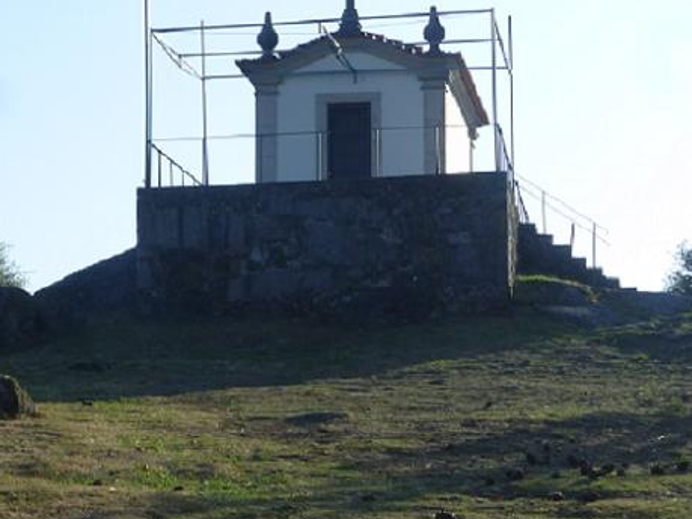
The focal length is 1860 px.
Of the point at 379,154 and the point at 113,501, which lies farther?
the point at 379,154

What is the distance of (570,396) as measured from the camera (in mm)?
22982

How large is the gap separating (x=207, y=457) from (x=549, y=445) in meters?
3.49

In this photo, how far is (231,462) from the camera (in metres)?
17.5

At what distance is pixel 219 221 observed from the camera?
31.4 metres

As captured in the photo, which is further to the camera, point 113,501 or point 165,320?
point 165,320

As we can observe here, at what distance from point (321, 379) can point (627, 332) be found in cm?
541

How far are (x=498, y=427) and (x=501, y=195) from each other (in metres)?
10.9

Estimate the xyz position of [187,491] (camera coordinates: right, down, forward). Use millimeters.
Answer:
(-1356, 1982, 15917)

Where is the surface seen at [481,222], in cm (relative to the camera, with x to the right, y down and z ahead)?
(222, -60, 3041)

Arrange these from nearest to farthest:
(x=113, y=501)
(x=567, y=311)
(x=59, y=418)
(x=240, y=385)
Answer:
(x=113, y=501) < (x=59, y=418) < (x=240, y=385) < (x=567, y=311)

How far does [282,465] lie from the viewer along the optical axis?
1749 centimetres

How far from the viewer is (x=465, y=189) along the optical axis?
3061 centimetres

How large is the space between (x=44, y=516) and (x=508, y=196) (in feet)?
57.0

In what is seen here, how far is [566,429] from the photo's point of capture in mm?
19885

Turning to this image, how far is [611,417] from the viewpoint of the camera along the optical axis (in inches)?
817

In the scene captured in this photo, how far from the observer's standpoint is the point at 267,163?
108ft

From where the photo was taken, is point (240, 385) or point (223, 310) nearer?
point (240, 385)

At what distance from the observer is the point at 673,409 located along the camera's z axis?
2118cm

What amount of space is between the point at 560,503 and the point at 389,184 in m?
15.4

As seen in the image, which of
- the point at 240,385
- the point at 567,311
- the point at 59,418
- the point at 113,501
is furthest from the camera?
the point at 567,311

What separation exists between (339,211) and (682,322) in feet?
19.3

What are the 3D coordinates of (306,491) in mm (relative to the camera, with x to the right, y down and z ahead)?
(-338, 1997, 16040)
